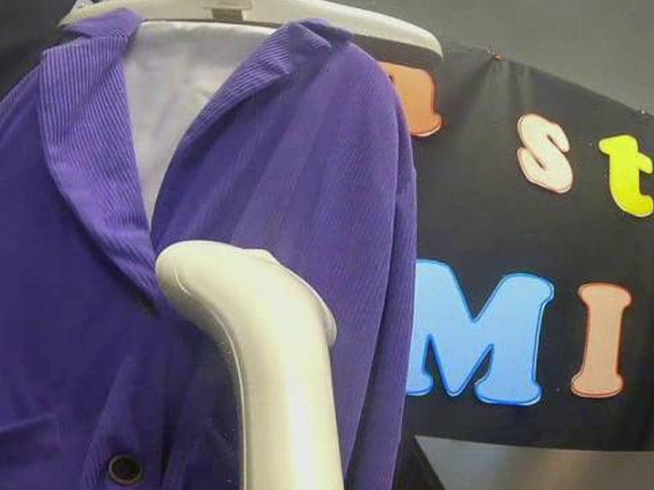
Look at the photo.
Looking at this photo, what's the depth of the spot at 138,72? The spot at 138,72 appears at a camera distance of 31.7 cm.
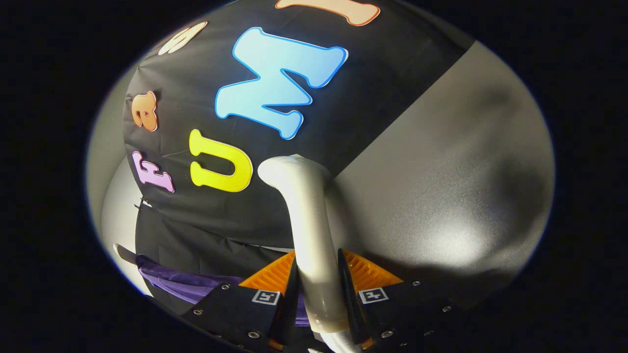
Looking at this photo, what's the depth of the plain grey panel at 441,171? The plain grey panel at 441,171 appears at a camera distance of 9.6 cm.
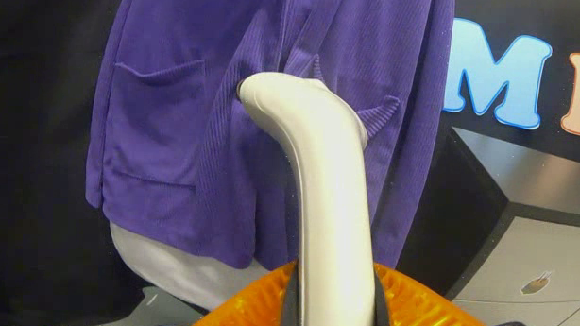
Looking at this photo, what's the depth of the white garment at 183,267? The white garment at 183,267 appears at a camera distance of 35.5 cm.
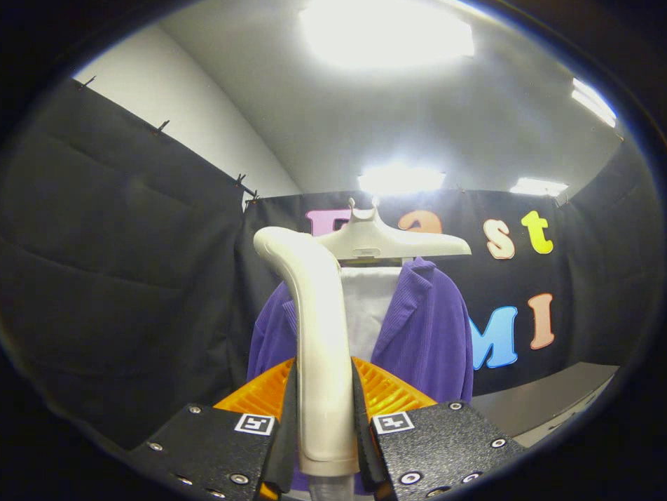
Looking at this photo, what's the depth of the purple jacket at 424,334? The purple jacket at 424,334 appears at a camera distance of 28.0 cm.
